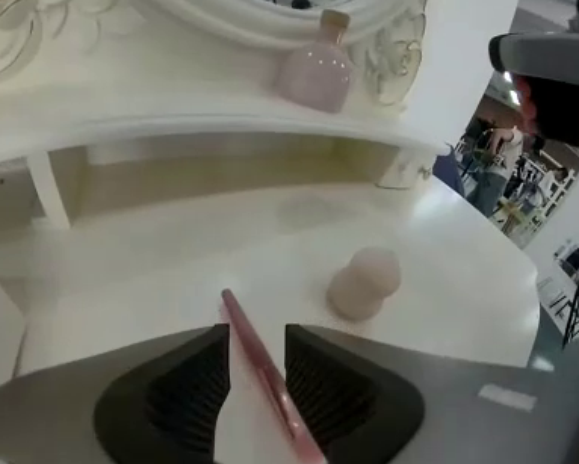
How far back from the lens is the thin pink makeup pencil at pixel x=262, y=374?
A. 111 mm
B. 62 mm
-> A. 111 mm
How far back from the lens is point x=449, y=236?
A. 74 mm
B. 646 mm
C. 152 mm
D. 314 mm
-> D. 314 mm
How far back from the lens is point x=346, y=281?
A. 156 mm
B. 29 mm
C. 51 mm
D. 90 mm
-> A. 156 mm
